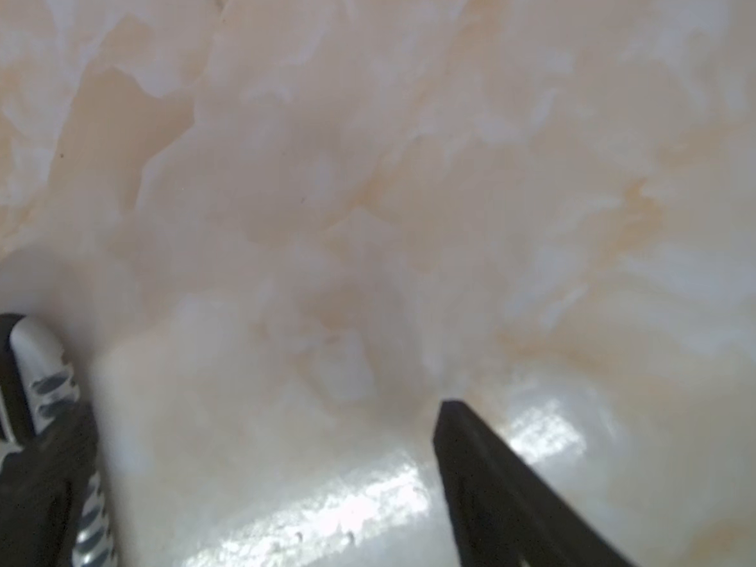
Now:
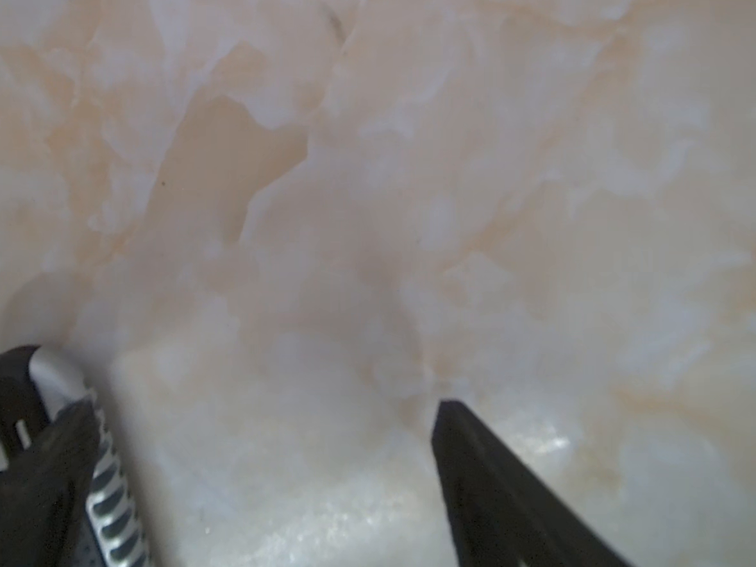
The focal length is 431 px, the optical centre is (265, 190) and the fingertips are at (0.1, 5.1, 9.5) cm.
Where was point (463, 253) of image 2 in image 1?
[347, 208]
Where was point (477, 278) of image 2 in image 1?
[361, 233]
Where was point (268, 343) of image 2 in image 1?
[167, 305]
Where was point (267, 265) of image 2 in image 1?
[163, 230]
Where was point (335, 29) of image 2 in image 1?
out of view
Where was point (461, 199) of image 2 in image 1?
[341, 156]
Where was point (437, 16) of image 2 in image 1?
out of view
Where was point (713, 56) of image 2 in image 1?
[575, 4]
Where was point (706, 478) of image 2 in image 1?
[591, 419]
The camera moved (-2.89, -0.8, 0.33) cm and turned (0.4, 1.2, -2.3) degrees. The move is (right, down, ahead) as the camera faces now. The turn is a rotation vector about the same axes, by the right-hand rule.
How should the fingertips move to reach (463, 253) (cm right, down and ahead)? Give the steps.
In image 1: (347, 208)
Lens distortion: small
With the camera's turn undone = (347, 208) rotated by (-0.4, -1.2, 2.3) degrees = (337, 214)
Disparity in x = 337 − 463 = -126 px
Pixels from centre = 337 − 265 = 72 px
Depth = (focal length × move right − pixels from centre × move ahead) ÷ disparity = (431 × (-2.89) − 72 × 0.33) ÷ (-126) = (-1245.59 − 23.76) ÷ (-126) = -1269.35 ÷ (-126) = 10.1 cm
Right of the camera = (x − centre x) × depth ÷ focal length = (463 − 265) × 10.1 ÷ 431 = 4.6 cm
Down from the camera = (y − centre y) × depth ÷ focal length = (253 − 190) × 10.1 ÷ 431 = 1.5 cm
Offset = (right, down, depth) − fingertips = (4.6, 1.5, 10.1) − (0.1, 5.1, 9.5) = (4.5, -3.6, 0.6) cm
Is that point where the fingertips would close? no
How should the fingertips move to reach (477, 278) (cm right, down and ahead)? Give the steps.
In image 1: (361, 233)
Lens distortion: small
With the camera's turn undone = (361, 233) rotated by (-0.4, -1.2, 2.3) degrees = (350, 239)
Disparity in x = 350 − 477 = -127 px
Pixels from centre = 350 − 265 = 85 px
Depth = (focal length × move right − pixels from centre × move ahead) ÷ disparity = (431 × (-2.89) − 85 × 0.33) ÷ (-127) = (-1245.59 − 28.05) ÷ (-127) = -1273.64 ÷ (-127) = 10.0 cm
Right of the camera ≈ 5.0 cm
Down from the camera ≈ 1.9 cm
Offset = (right, down, depth) − fingertips = (5.0, 1.9, 10.0) − (0.1, 5.1, 9.5) = (4.9, -3.2, 0.5) cm
Is that point where the fingertips would close? no
